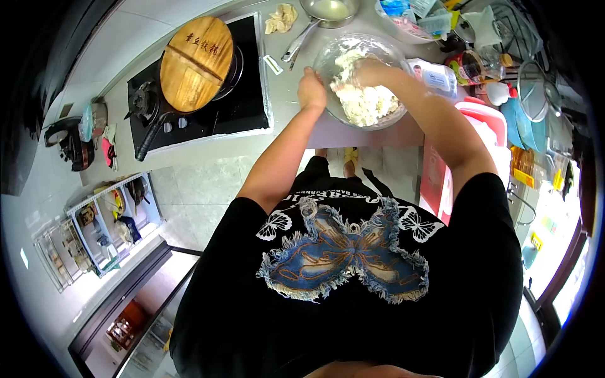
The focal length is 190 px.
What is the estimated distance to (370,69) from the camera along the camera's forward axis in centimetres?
30.8

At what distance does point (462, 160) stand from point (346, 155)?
110.4 cm

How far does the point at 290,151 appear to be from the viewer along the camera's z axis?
0.37 metres

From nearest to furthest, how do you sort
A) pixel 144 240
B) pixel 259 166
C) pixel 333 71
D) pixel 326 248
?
pixel 326 248 < pixel 259 166 < pixel 333 71 < pixel 144 240

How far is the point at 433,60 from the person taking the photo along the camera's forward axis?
0.41 metres

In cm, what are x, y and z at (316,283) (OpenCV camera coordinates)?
(1.7, 9.3, 17.0)

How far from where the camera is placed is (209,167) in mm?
1581

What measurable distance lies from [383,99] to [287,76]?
12.26 inches

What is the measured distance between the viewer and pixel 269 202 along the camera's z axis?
13.25 inches

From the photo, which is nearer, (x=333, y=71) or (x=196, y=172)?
(x=333, y=71)

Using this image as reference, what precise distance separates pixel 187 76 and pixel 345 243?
596mm

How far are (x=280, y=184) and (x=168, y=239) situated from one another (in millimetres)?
2354

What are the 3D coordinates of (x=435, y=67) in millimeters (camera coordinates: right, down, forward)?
(417, -364, 394)

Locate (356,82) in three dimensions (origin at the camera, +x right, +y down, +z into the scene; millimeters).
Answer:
(117, -213, 344)

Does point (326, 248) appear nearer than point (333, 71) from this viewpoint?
Yes

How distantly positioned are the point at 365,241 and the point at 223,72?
49.9 centimetres

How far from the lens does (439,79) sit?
398mm

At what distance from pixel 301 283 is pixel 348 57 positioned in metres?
0.48

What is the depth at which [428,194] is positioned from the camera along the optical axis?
1.676ft

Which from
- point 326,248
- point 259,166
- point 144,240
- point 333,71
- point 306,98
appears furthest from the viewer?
point 144,240

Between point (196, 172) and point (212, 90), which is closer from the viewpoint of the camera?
point (212, 90)

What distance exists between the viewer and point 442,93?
1.331ft

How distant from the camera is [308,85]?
15.95 inches
